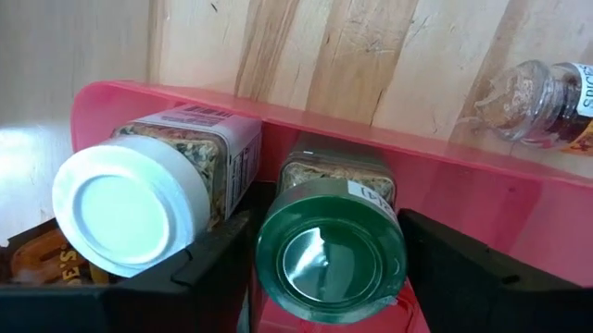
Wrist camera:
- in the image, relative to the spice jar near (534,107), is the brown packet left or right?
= left
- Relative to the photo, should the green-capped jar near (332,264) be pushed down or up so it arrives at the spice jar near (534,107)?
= up
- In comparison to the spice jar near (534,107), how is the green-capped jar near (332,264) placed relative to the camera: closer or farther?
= closer
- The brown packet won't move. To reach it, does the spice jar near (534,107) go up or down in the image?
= down
